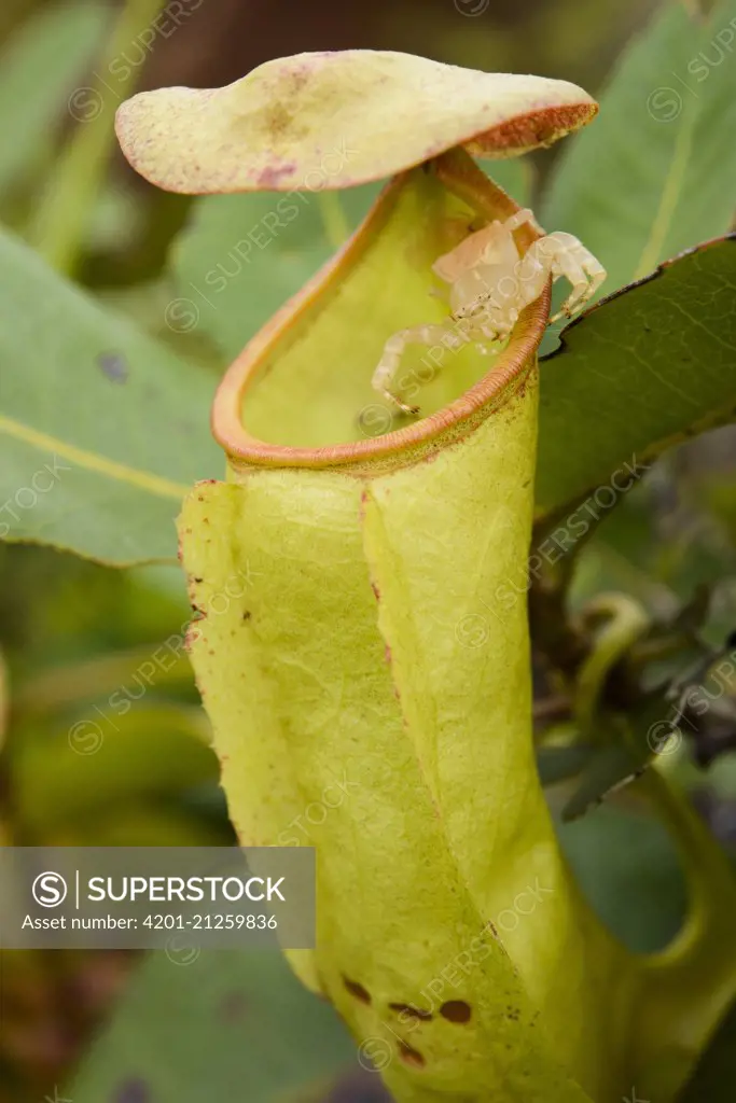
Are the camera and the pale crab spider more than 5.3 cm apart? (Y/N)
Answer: Y
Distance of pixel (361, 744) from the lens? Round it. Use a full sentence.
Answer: In this image, the depth of pixel (361, 744) is roughly 12 cm.
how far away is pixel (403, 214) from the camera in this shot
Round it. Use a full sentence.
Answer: The camera depth at pixel (403, 214) is 13 cm.
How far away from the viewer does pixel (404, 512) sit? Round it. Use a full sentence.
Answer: Relative to the camera, pixel (404, 512) sits at a depth of 11 cm.
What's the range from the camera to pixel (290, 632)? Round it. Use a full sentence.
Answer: Measured from the camera, pixel (290, 632) is 12 cm away.
